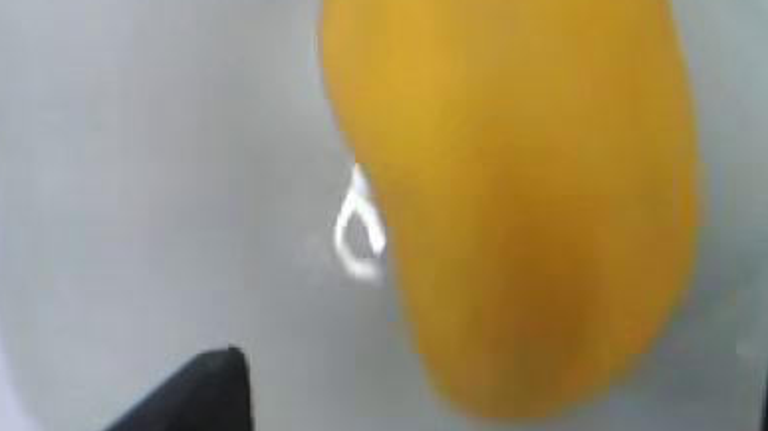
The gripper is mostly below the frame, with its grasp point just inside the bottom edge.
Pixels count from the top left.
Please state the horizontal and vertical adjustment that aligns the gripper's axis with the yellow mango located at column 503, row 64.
0.1 cm right, then 3.4 cm up
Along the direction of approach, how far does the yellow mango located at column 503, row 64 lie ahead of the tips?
Approx. 3.9 cm
